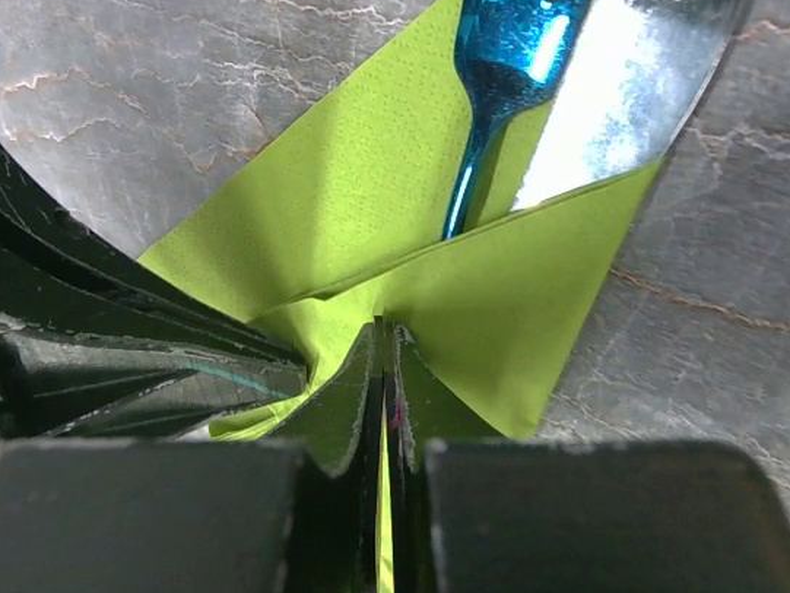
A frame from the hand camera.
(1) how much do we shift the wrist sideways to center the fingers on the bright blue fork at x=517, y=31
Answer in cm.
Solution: Roughly 2.5 centimeters right.
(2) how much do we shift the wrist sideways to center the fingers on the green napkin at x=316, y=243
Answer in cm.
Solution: Roughly 2.0 centimeters left.
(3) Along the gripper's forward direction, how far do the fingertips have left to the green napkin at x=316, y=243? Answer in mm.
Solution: Approximately 27 millimeters.
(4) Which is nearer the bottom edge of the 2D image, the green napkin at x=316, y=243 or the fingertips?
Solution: The fingertips are closer to the bottom edge than the green napkin at x=316, y=243.
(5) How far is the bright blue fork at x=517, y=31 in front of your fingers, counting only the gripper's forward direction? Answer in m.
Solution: About 0.018 meters, forward only.
